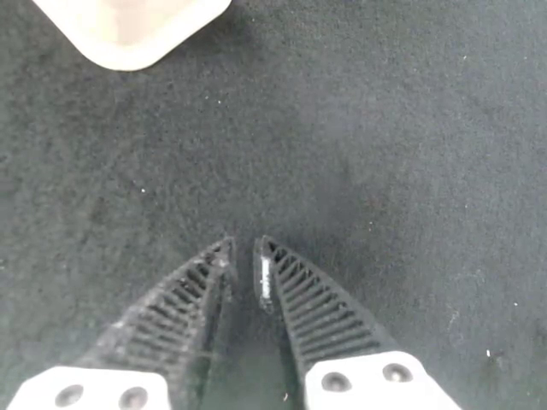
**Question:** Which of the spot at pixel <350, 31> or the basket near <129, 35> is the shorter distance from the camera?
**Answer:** The basket near <129, 35>.

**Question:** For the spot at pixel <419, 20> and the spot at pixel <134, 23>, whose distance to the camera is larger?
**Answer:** The spot at pixel <419, 20>.

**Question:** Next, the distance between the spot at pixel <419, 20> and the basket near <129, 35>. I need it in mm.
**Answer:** ~147 millimetres.

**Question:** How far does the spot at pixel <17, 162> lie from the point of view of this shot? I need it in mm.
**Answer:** ~131 millimetres.

